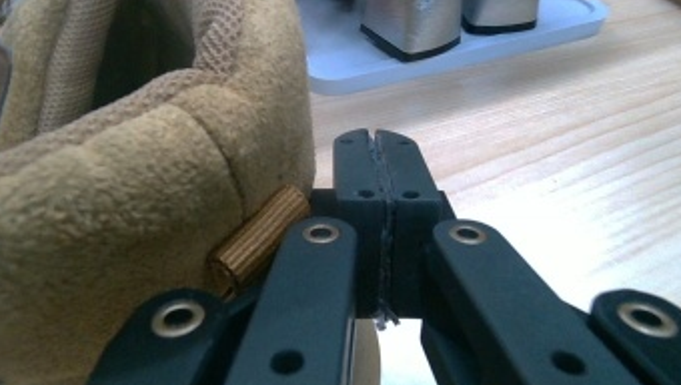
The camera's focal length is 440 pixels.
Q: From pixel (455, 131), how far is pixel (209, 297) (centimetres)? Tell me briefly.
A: Pixel (455, 131) and pixel (209, 297) are 20.8 centimetres apart.
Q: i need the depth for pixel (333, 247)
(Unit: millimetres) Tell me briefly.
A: Pixel (333, 247) has a depth from the camera of 74 millimetres.
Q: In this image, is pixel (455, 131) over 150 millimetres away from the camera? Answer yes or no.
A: yes
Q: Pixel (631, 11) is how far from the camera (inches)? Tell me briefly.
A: From the lens, pixel (631, 11) is about 13.3 inches away.
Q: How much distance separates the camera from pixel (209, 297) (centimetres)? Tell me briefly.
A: The distance between the lens and pixel (209, 297) is 6.5 centimetres.
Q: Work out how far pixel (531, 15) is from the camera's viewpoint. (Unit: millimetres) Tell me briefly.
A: Relative to the camera, pixel (531, 15) sits at a depth of 288 millimetres.
